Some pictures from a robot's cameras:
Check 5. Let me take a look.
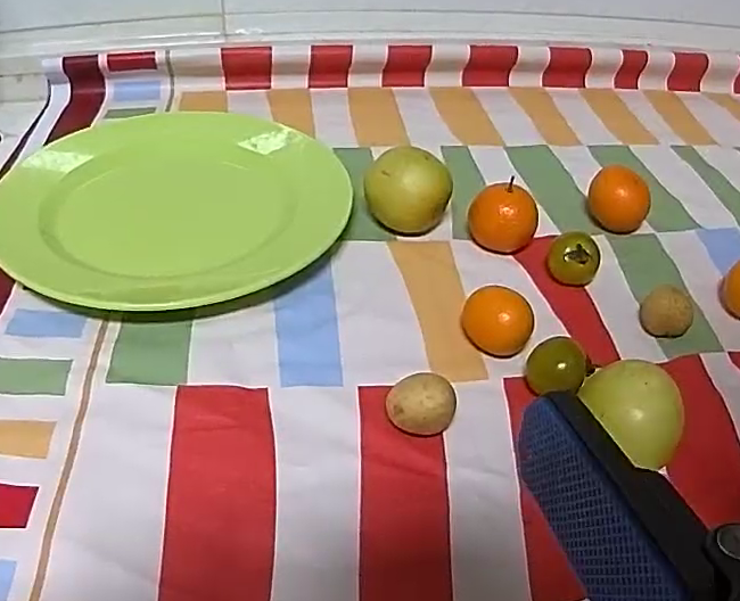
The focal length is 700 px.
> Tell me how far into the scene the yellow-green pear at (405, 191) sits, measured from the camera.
about 38.4 centimeters
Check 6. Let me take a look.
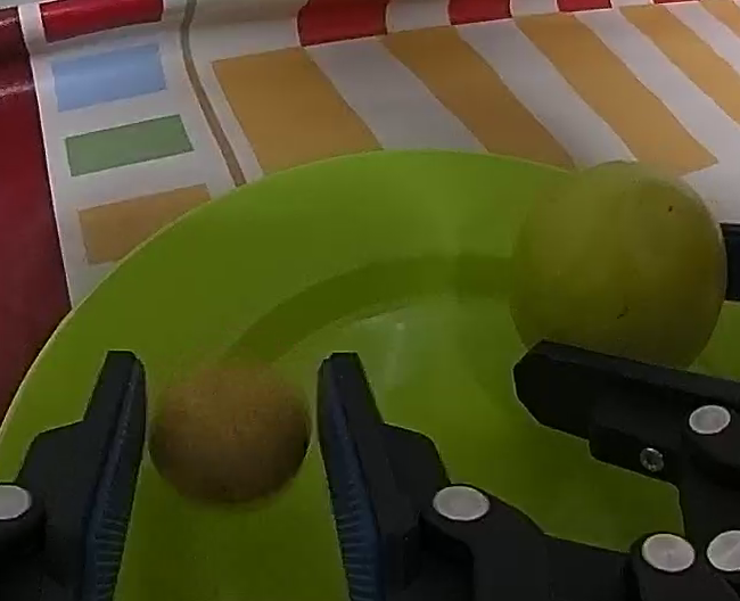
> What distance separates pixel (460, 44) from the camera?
about 27.8 centimeters
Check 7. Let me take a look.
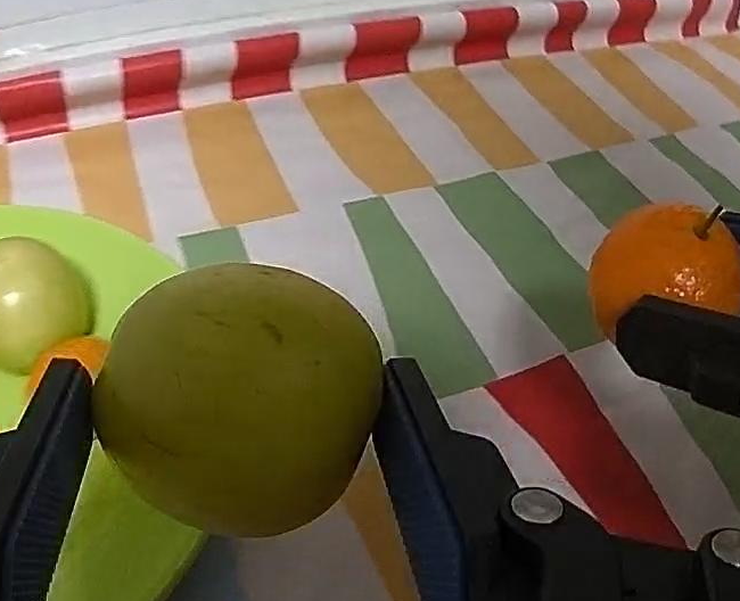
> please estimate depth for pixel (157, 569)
about 18.0 centimeters
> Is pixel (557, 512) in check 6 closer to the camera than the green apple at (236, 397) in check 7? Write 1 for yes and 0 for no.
0
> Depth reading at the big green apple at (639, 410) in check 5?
about 26.2 centimeters
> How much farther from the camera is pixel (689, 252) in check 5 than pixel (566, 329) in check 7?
12.9 centimeters
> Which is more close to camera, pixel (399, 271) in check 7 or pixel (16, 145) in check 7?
pixel (399, 271) in check 7
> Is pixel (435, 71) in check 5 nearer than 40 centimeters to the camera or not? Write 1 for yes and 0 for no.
0
